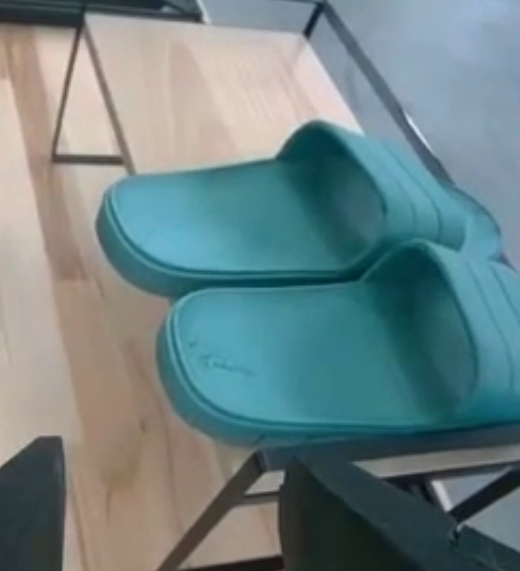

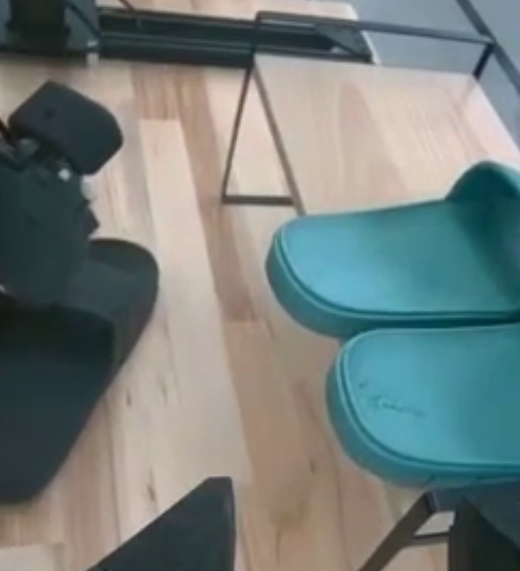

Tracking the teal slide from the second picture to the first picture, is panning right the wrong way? yes
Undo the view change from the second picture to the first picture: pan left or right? left
